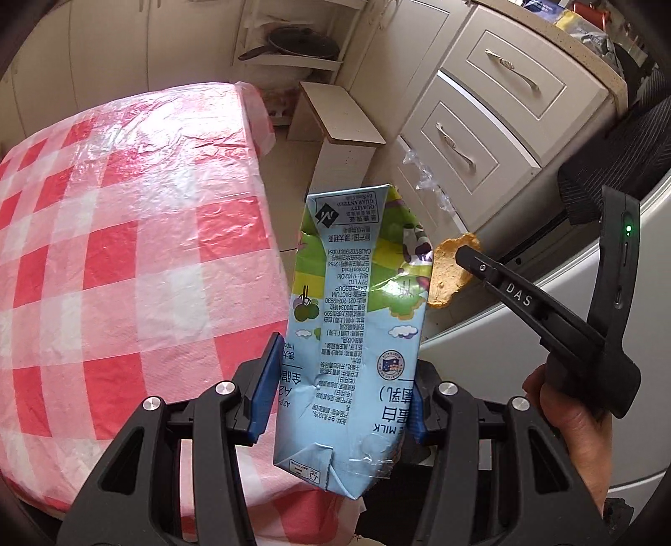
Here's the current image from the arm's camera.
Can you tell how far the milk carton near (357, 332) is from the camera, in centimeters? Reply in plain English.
The distance from the camera to the milk carton near (357, 332) is 9.4cm.

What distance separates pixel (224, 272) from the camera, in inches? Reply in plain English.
Along the camera's viewing axis, pixel (224, 272) is 6.9in out.

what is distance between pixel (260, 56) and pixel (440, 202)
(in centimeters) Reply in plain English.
A straight line from pixel (260, 56) to pixel (440, 202) would be 72.3cm long.

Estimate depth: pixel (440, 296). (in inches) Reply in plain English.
Relative to the camera, pixel (440, 296) sits at a depth of 8.5in.

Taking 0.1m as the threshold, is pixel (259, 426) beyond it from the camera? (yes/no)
No

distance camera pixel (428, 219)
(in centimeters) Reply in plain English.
The estimated depth of pixel (428, 219) from the camera is 60.0cm.

